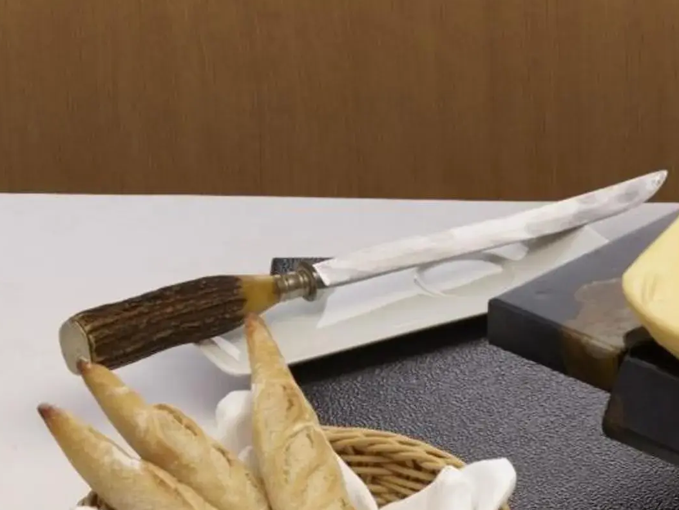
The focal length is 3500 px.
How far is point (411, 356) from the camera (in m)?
1.849
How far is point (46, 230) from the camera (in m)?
2.083
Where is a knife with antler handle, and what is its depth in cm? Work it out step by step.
Location: (270, 289)
Edge pixels: (61, 347), (658, 185)
Span in pixels = √((658 − 61)² + (347 − 185)²) = 619 px
Physical span ≈ 31.6 cm
Distance = focal length × physical span / span in pixels = 3500 × 31.6 / 619 = 178.7 cm
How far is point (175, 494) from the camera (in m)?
1.480
